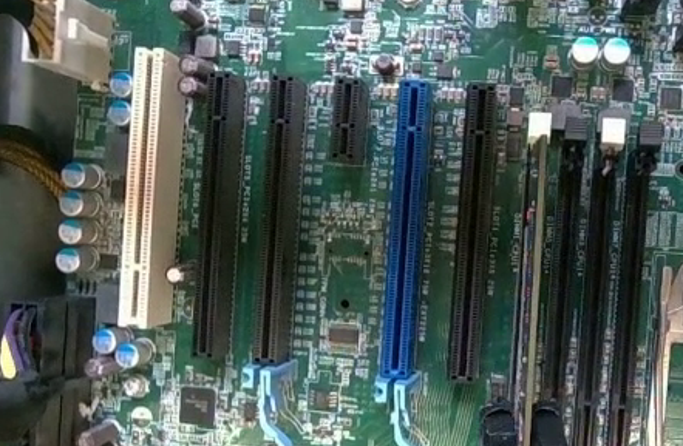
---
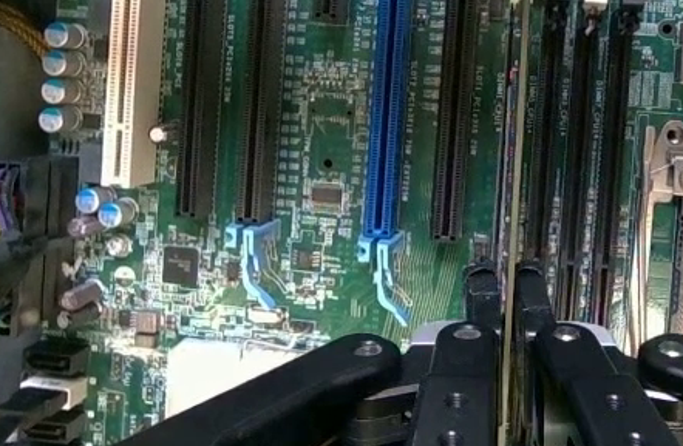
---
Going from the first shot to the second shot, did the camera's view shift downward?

Yes

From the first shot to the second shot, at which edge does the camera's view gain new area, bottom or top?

Bottom

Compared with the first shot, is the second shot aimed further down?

Yes

